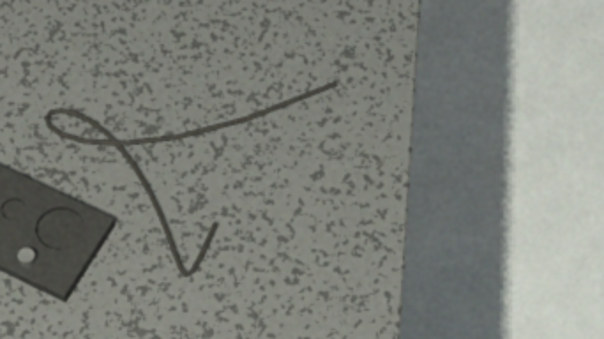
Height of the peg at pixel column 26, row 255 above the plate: 0.008 m
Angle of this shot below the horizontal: 60°
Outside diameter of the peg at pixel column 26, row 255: 0.011 m
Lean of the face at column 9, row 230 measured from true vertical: 89°
